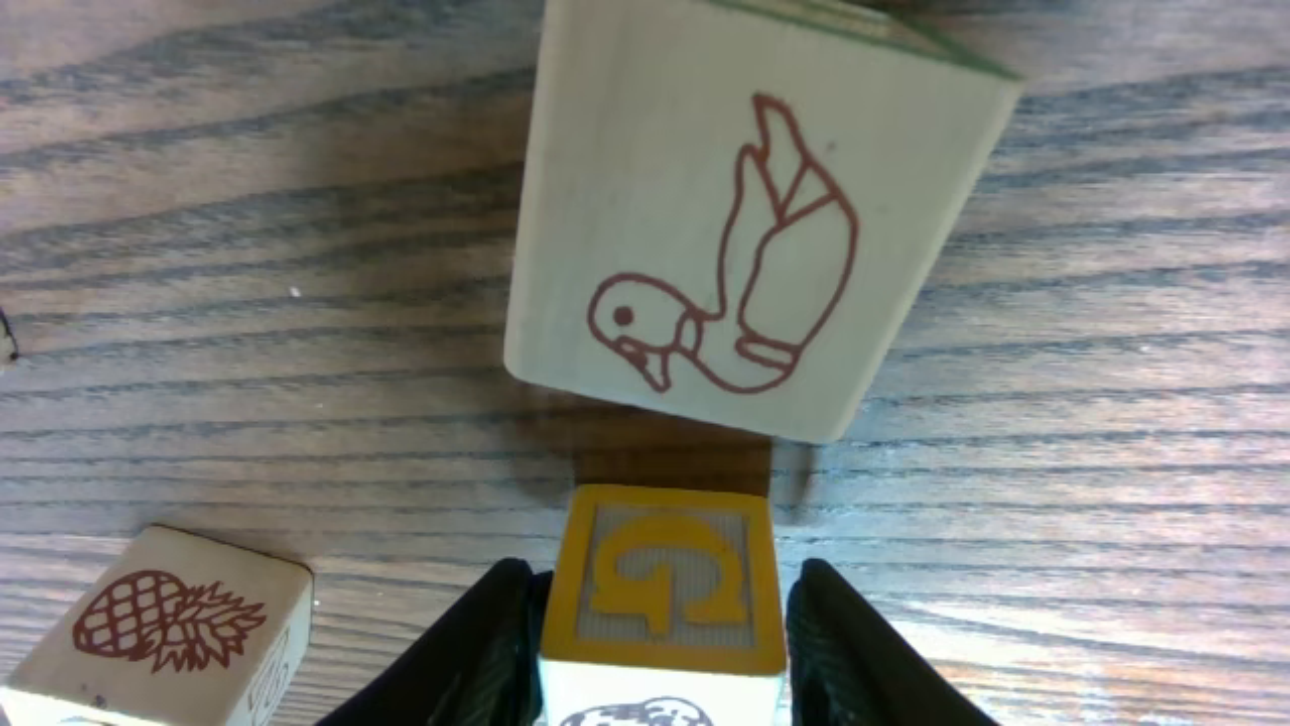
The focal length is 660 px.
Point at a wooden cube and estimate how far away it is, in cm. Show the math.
Position in the image: (660, 656)
Endpoints: (549, 606), (779, 606)
Apparent size = 779 − 549 = 230 px
Real size ≈ 2.9 cm
Distance from the camera = focal length × real size / apparent size = 660 × 2.9 / 230 = 8.3 cm
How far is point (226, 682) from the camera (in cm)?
10.1
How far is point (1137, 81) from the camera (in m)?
0.064
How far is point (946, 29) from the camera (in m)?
0.063
